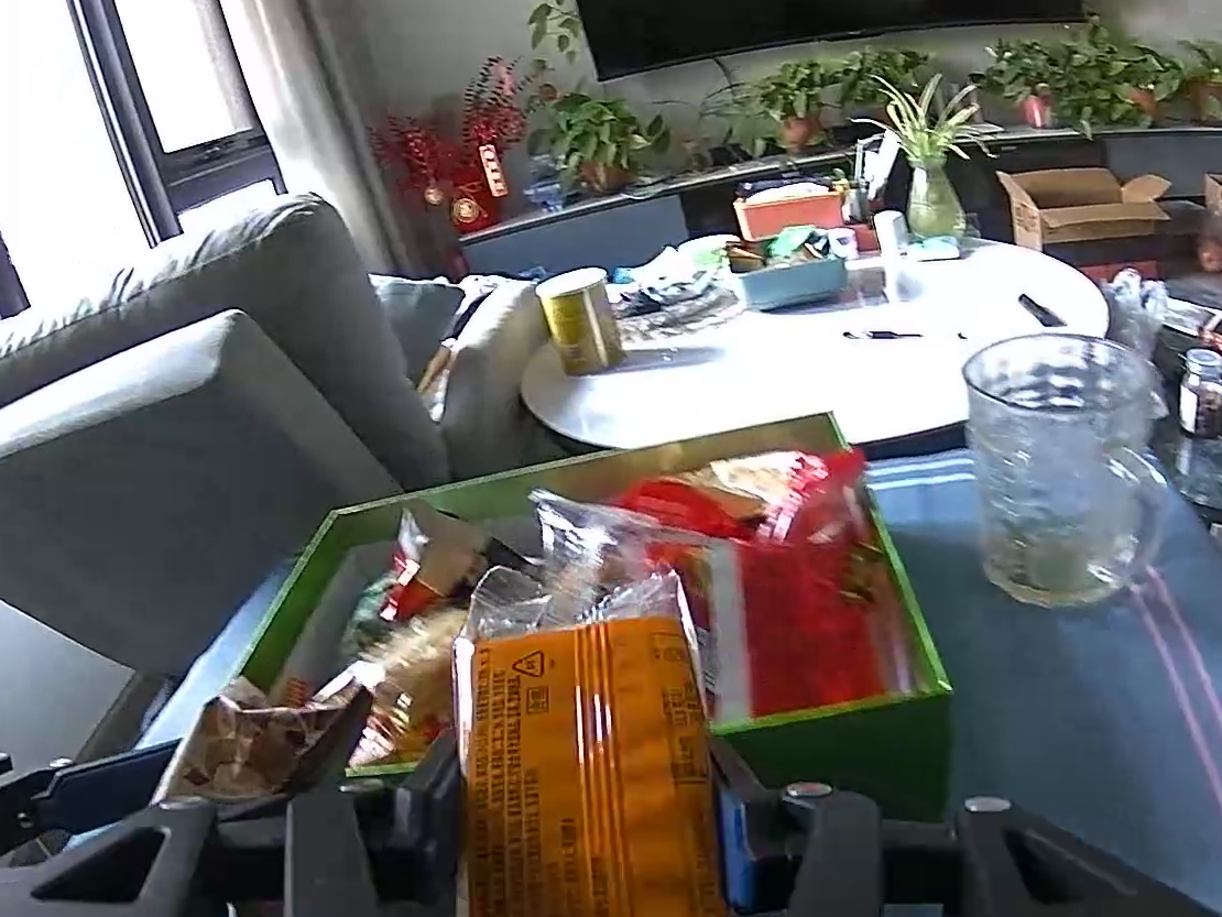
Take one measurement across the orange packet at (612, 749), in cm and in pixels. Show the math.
True size ≈ 3.6 cm
Opposite edges: (460, 753), (709, 747)
Size in pixels = √((709 − 460)² + (753 − 747)²) = 249 px
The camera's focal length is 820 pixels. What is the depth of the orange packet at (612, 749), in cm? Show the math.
Distance = focal length × true size / size in pixels = 820 × 3.6 / 249 = 11.9 cm
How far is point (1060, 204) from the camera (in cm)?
181.4
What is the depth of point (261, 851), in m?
0.082
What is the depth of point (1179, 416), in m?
0.672
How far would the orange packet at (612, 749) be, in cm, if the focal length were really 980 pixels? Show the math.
Distance = focal length × true size / size in pixels = 980 × 3.6 / 249 = 14.2 cm
